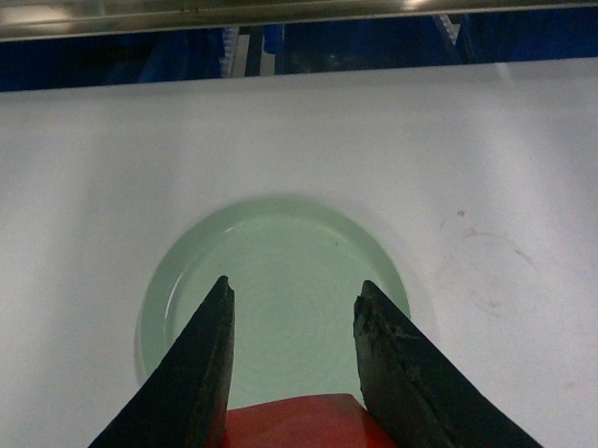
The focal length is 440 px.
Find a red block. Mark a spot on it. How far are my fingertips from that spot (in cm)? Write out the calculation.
Where the fingertips would meet: pixel (290, 295), depth ≈ 10.1 cm
Red block: pixel (297, 421), depth ≈ 8.0 cm
Forward = object depth − fingertip depth = 8.0 − 10.1 = -2.1 cm
Right of the fingertips ≈ -0.1 cm
Down from the fingertips ≈ 1.8 cm
Total distance = √(forward² + right² + down²) = √((-2.1)² + (-0.1)² + 1.8²) = 2.8 cm
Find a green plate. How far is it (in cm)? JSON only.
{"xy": [274, 252], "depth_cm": 34.0}
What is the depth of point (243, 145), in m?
0.409
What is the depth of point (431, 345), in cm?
7.7
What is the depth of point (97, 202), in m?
0.388
